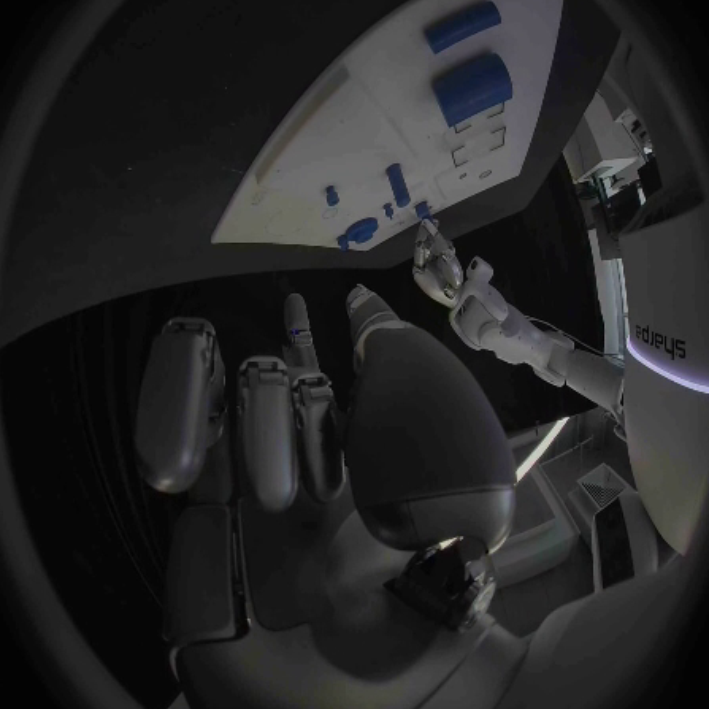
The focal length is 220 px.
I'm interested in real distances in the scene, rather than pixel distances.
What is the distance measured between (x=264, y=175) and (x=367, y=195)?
13.9 cm

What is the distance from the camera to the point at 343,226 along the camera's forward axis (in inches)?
13.27

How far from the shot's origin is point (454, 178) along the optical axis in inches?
10.27

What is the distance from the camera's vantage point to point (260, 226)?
0.237m

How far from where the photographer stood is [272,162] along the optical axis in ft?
0.453

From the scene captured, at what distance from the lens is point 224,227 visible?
0.203 meters

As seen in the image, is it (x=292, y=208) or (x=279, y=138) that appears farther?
(x=292, y=208)

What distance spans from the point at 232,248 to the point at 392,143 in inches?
9.52

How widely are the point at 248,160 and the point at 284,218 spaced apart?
103mm

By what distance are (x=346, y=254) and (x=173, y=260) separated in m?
0.383

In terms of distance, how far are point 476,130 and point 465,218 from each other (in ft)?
1.355

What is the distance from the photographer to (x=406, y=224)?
1.405 ft

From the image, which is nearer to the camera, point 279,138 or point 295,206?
point 279,138

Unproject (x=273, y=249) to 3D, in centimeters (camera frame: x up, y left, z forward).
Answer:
(14.3, 13.8, 32.9)

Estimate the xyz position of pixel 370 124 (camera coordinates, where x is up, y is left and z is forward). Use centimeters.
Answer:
(14.8, -1.4, 13.2)

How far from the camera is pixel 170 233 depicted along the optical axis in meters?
0.167

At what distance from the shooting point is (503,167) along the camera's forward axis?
0.247 metres

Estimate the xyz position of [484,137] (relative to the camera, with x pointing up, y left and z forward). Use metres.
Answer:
(0.188, -0.145, 0.159)

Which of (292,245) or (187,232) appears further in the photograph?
(292,245)

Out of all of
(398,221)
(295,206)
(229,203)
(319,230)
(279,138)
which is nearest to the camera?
(279,138)

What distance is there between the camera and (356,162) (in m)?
0.174

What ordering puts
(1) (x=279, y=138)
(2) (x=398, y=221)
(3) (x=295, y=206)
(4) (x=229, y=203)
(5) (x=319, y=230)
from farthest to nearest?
(2) (x=398, y=221) → (5) (x=319, y=230) → (3) (x=295, y=206) → (4) (x=229, y=203) → (1) (x=279, y=138)

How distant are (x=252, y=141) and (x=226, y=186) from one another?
5.1 centimetres
